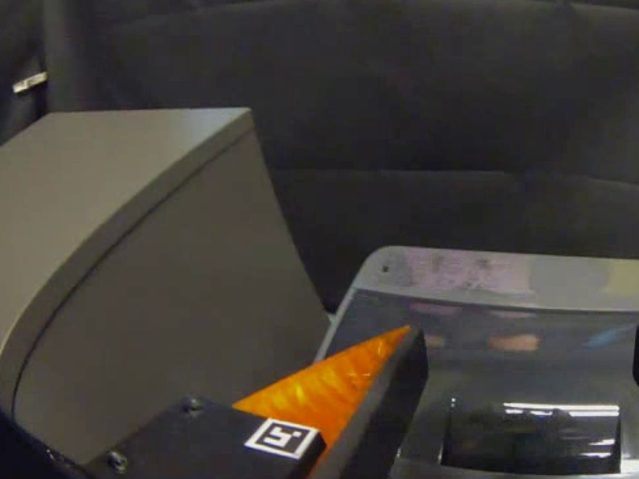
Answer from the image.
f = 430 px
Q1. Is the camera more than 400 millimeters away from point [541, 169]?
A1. Yes.

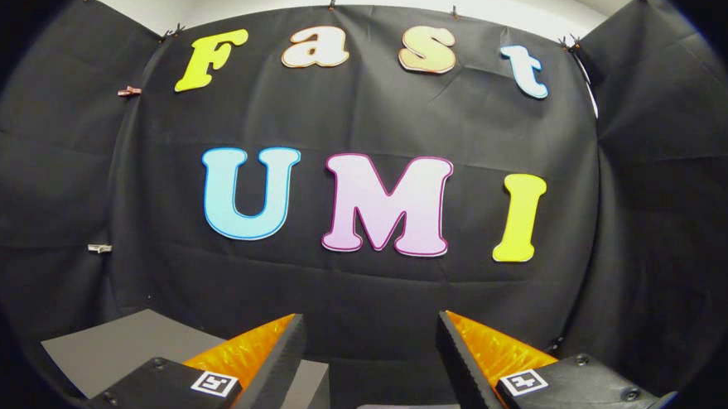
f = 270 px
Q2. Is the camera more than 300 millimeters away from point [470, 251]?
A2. Yes.

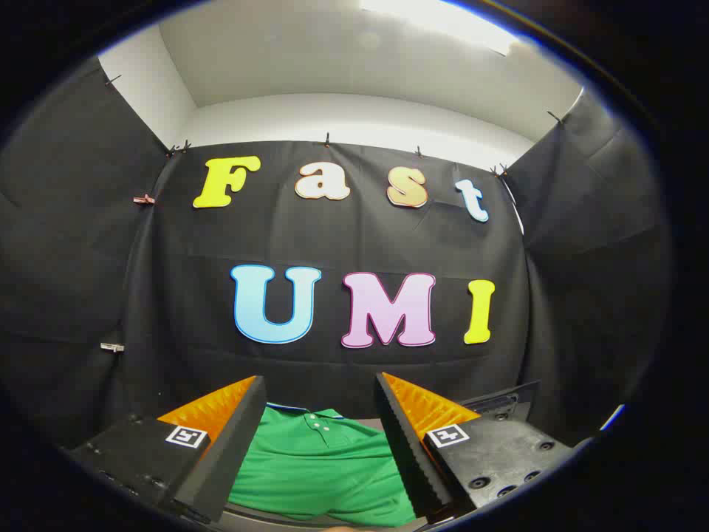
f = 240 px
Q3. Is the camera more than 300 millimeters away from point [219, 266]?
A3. Yes.

